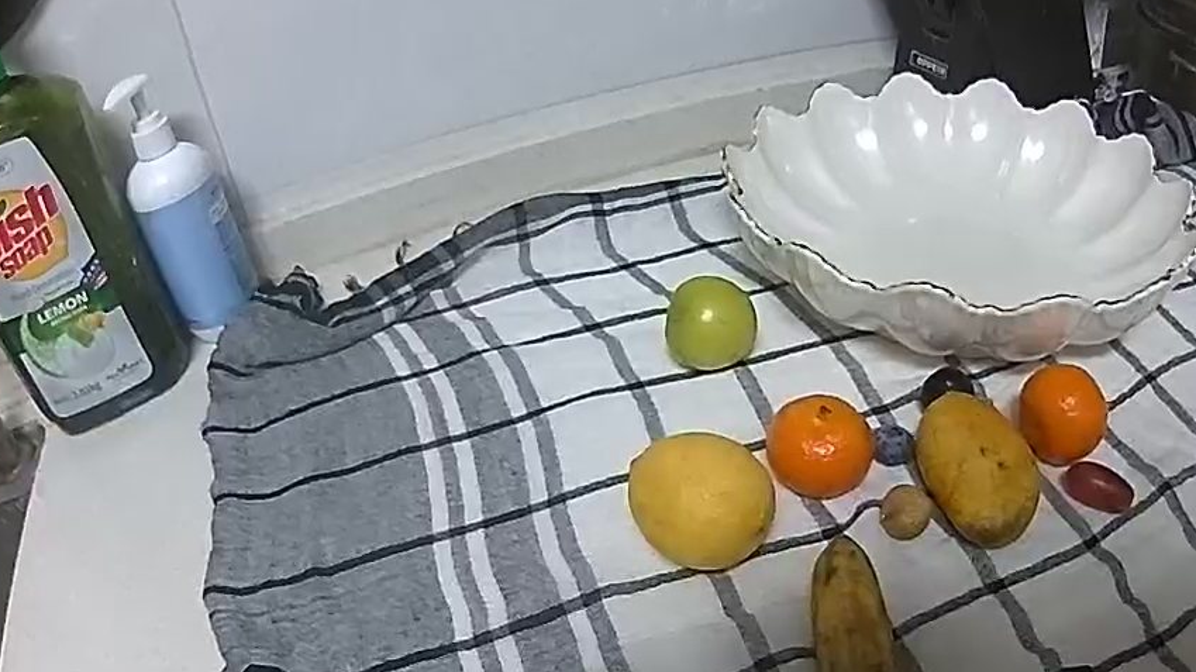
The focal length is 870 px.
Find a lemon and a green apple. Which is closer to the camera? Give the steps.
Lemon: at (700, 499), depth ~ 33.6 cm
Green apple: at (710, 319), depth ~ 43.4 cm
Compare the depths: 33.6 < 43.4
Closer to the camera: lemon
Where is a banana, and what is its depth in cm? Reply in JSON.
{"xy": [858, 650], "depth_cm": 30.3}
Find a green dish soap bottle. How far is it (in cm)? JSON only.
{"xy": [45, 259], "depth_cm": 40.3}
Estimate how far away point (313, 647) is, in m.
0.348
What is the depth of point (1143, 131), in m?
0.592
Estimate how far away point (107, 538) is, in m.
0.409
